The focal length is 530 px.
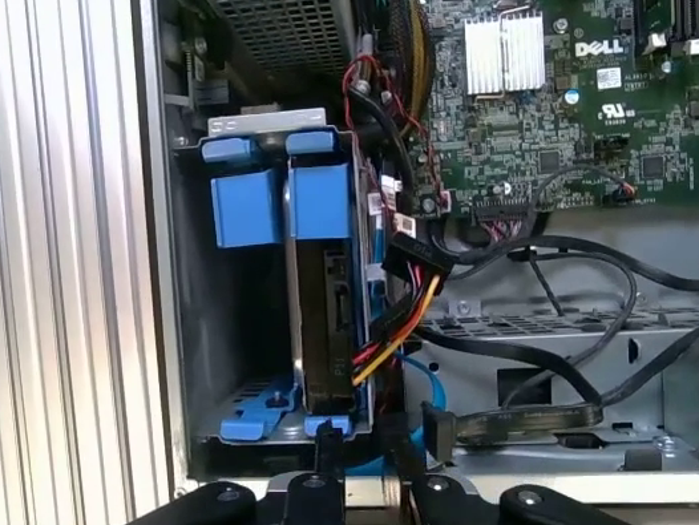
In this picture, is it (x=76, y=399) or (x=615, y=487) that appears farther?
(x=76, y=399)

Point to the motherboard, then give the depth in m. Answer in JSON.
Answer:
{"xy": [561, 84], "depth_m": 0.319}

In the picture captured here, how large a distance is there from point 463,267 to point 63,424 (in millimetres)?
299

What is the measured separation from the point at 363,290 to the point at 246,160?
0.065 metres

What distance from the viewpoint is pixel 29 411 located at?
1.187 ft

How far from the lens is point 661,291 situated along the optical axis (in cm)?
32.2

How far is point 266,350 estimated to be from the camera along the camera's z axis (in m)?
0.295

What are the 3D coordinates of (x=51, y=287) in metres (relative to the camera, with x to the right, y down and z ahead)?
(-0.213, 0.018, 0.363)

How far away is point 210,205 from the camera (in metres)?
0.222

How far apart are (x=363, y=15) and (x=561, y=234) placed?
17.8 cm

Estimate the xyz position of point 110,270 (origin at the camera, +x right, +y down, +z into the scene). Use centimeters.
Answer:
(-16.7, 0.5, 36.0)

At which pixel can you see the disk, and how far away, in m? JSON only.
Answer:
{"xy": [326, 315], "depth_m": 0.198}

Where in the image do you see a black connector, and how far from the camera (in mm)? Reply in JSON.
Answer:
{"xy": [435, 429], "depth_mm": 164}

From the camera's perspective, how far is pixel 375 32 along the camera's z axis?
1.059 feet

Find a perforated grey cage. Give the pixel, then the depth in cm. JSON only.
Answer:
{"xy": [269, 12], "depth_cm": 22.3}

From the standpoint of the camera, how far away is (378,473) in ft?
0.598

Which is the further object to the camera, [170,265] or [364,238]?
[364,238]

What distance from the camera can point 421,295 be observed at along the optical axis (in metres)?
0.181

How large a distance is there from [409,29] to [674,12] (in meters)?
0.152

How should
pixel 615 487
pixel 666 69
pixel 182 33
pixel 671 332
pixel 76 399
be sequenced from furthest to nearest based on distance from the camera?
pixel 76 399 → pixel 666 69 → pixel 671 332 → pixel 182 33 → pixel 615 487

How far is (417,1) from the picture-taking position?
0.857 ft
